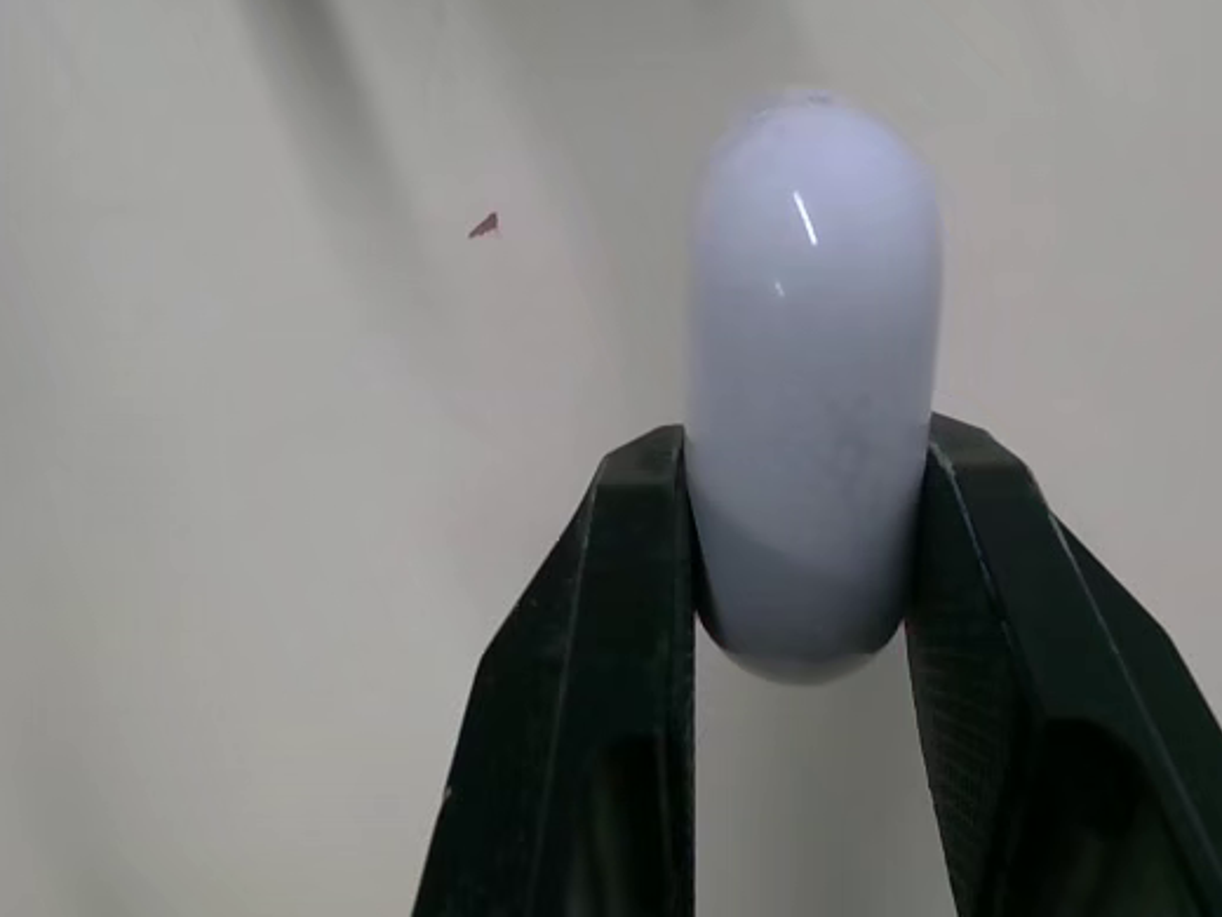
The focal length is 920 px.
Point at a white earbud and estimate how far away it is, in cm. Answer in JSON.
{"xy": [816, 217], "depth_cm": 7.1}
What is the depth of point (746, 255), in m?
0.07
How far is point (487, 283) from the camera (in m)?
0.18
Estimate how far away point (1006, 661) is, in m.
0.06
